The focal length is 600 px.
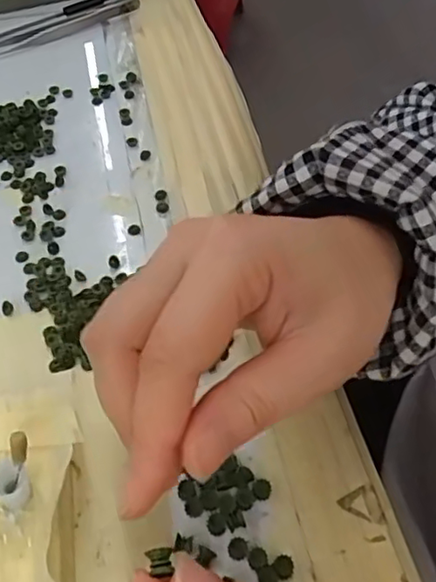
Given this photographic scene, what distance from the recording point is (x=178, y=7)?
1.544ft

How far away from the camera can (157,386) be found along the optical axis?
6.68 inches

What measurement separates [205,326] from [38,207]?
20.5 centimetres

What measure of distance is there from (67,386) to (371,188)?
0.142 meters

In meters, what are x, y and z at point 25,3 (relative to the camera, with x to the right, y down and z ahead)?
(-0.155, -0.232, 0.461)

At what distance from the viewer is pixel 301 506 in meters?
0.255

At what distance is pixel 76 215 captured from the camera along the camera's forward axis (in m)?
0.340

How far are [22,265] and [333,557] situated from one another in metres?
0.204

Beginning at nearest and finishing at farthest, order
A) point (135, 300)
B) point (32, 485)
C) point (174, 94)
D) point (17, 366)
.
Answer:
1. point (135, 300)
2. point (32, 485)
3. point (17, 366)
4. point (174, 94)

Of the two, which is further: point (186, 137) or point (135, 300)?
point (186, 137)

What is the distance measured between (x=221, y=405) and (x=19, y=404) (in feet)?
0.335

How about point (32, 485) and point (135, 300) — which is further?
point (32, 485)

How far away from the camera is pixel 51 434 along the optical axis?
23.3cm

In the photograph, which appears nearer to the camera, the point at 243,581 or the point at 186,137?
the point at 243,581

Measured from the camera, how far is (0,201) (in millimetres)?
347

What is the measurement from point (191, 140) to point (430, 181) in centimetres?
16.0

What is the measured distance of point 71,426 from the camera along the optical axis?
23.5 cm

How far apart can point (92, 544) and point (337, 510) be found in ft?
0.323

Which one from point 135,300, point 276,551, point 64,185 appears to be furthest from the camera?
point 64,185

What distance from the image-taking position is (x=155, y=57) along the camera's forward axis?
423 millimetres

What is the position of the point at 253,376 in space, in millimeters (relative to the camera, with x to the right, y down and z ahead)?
(10, 25, 184)

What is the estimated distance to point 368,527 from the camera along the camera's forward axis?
0.251 meters

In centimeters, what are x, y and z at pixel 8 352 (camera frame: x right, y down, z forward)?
(-10.3, 3.0, 29.0)
